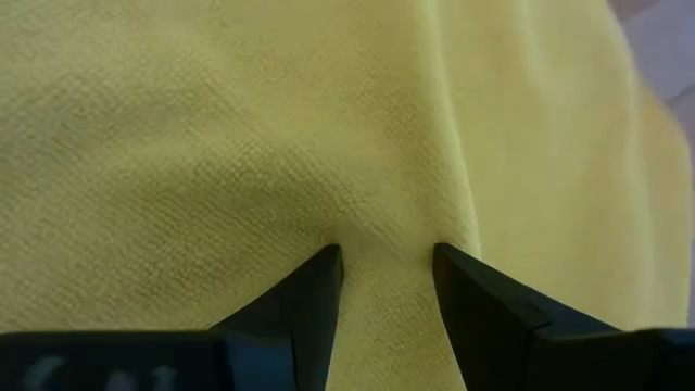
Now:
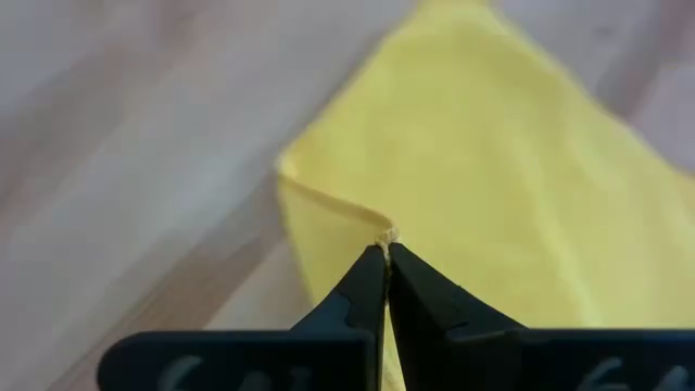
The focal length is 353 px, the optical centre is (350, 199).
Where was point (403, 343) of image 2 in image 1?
on the gripper
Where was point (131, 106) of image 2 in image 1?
out of view
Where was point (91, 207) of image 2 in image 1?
out of view
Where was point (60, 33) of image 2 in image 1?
out of view
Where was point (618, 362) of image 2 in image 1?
on the gripper
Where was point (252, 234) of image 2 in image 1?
out of view
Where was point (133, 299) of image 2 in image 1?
out of view
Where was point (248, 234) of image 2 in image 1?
out of view
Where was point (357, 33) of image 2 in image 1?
out of view
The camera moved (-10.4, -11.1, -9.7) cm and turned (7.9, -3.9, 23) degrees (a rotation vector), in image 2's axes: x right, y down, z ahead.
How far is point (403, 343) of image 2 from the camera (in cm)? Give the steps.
Same point in image 1: it moves with the camera, so can't triangulate
Depth by eye ≈ 8.5 cm
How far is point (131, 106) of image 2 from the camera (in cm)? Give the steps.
Same point in image 1: out of view, so can't triangulate
Depth by eye ≈ 16.8 cm
